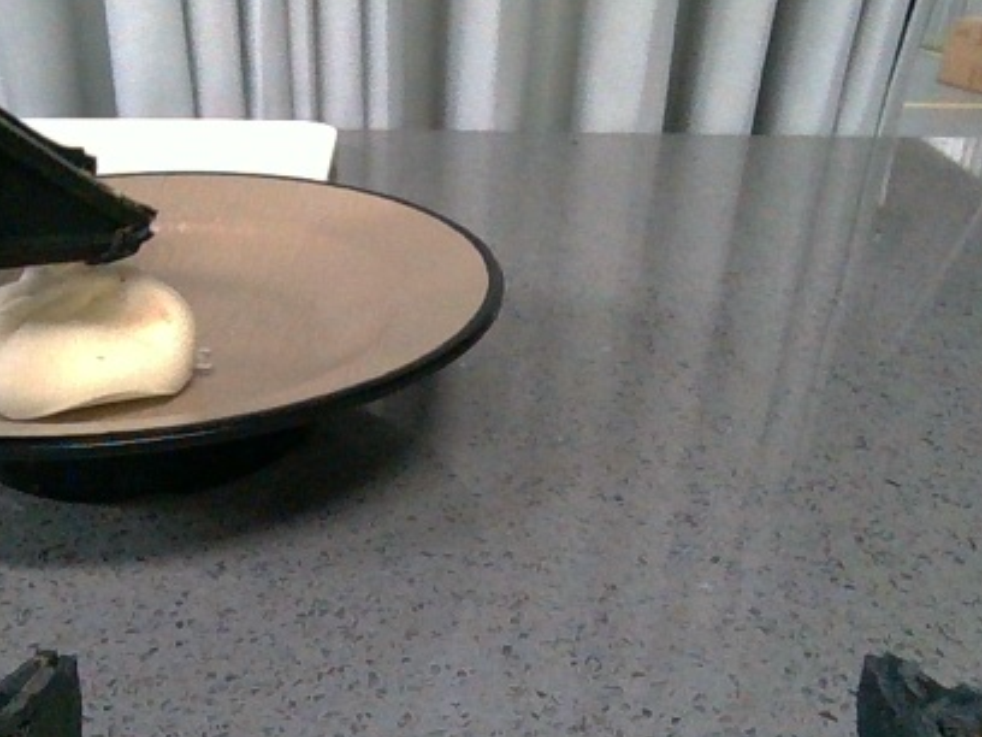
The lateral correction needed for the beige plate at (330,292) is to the left.
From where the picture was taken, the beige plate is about 12.8 inches away.
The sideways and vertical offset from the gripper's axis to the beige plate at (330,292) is 0.8 inches to the left and 1.6 inches down.
